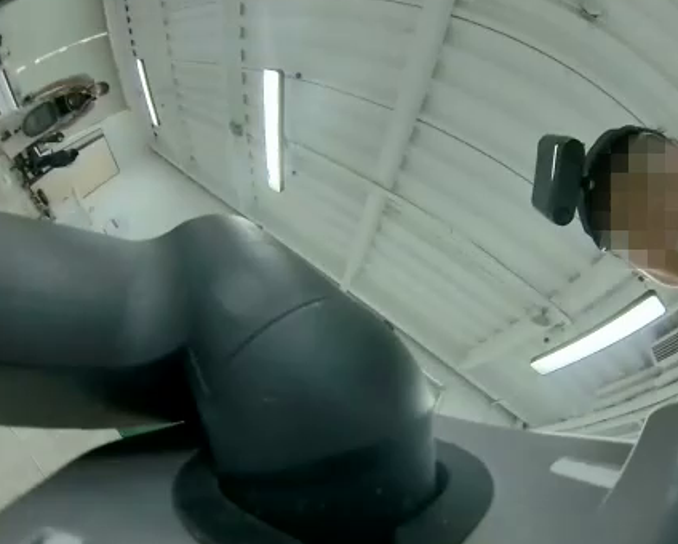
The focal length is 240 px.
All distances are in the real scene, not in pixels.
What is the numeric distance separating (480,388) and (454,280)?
5.426ft

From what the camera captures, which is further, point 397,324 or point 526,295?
point 397,324

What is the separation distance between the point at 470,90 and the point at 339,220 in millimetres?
1688

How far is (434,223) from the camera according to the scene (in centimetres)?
193.2

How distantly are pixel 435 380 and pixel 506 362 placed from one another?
0.863m

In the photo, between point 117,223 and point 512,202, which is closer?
point 512,202

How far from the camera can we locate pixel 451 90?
4.085ft

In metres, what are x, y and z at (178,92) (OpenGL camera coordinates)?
(-2.323, 2.708, -2.672)

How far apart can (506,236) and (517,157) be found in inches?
22.36

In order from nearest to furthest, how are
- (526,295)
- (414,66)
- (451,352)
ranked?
(414,66) → (526,295) → (451,352)

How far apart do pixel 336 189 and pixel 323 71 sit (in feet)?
3.481

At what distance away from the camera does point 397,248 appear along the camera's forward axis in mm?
2348

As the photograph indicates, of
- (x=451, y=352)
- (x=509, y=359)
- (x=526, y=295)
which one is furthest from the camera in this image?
(x=451, y=352)

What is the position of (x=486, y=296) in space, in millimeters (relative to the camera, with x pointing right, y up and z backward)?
(1331, -214, -1998)

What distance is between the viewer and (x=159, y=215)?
10.379ft

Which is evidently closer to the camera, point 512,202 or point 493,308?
point 512,202

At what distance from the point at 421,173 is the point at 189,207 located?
3.447 metres

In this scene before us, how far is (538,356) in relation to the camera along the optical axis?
160.9 centimetres

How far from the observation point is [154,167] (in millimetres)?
3740

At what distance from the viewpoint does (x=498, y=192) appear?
1463 millimetres

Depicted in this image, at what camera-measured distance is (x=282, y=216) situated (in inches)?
125.33

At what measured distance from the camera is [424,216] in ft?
6.379

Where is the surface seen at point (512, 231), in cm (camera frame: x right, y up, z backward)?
(124.6, 29.8, -154.0)
